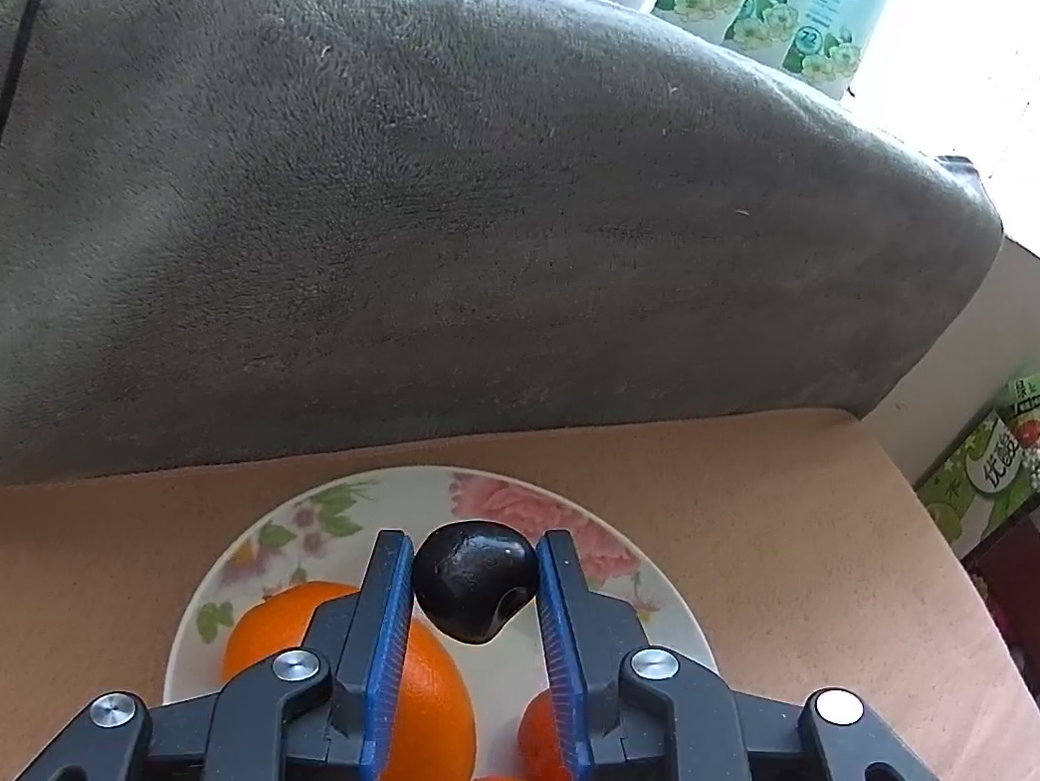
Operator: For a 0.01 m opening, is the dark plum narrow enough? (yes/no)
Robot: No.
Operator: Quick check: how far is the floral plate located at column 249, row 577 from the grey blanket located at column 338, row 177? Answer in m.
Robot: Approximately 0.124 m.
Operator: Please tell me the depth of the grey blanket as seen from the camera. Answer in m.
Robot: Approximately 0.143 m.
